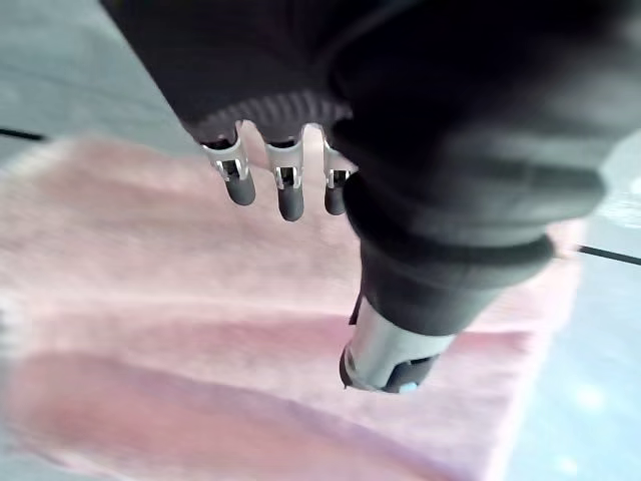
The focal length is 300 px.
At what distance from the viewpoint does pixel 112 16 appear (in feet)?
0.204

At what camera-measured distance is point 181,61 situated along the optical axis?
0.070 m

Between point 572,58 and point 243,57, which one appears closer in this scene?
point 572,58

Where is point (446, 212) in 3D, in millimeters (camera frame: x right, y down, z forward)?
(23, -7, 59)

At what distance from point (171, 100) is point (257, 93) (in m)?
0.028

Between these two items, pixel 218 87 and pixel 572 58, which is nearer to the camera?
pixel 572 58

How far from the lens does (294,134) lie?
0.370ft

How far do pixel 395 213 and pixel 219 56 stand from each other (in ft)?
0.174

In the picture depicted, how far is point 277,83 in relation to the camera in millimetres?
72

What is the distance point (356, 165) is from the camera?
0.070 meters

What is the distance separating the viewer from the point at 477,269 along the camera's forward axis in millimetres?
63

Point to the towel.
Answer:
[200, 331]

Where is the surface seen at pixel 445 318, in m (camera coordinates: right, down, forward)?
(0.029, 0.017, 0.075)

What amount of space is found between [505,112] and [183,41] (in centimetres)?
6.5

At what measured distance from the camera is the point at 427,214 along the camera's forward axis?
0.061 meters

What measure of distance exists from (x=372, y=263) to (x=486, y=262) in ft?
0.080

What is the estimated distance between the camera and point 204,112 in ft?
0.277
